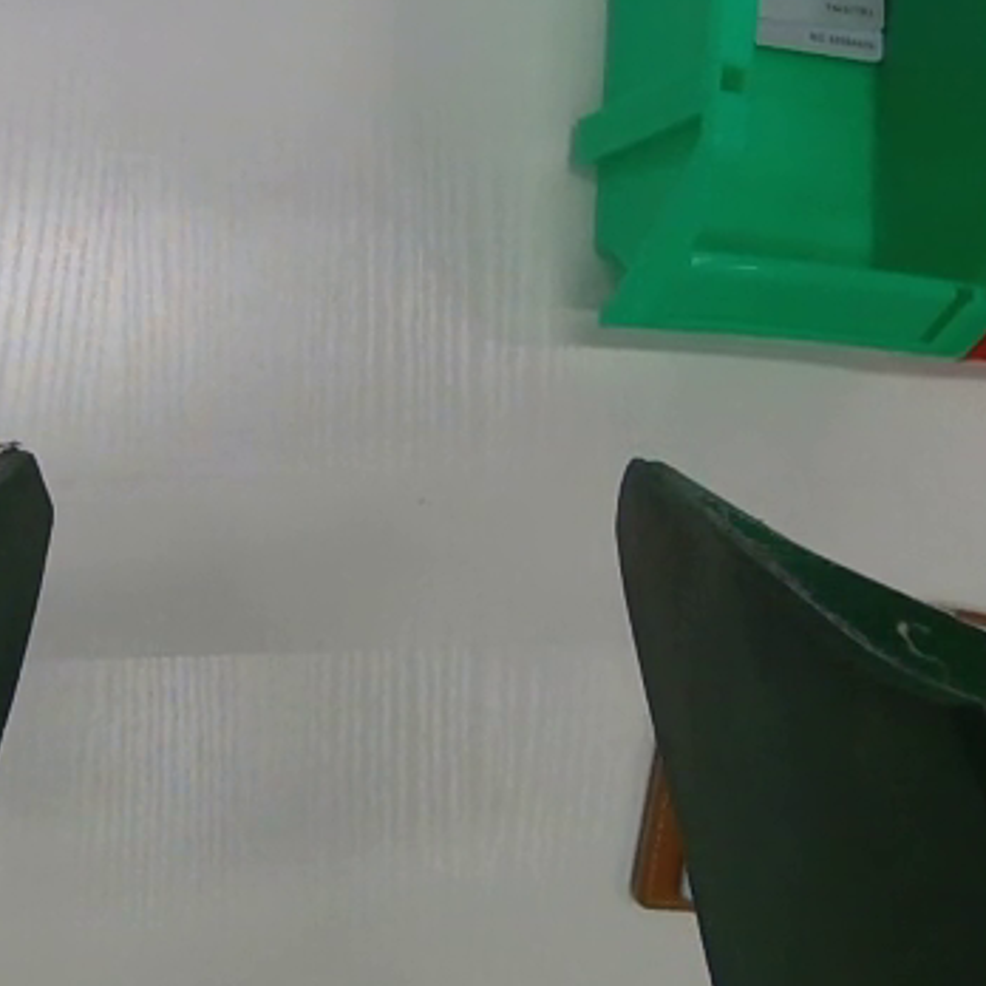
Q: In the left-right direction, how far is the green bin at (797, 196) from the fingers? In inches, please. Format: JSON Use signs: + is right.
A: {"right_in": 5.6}
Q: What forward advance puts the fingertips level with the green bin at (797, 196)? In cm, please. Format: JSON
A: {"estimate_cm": 18.0}
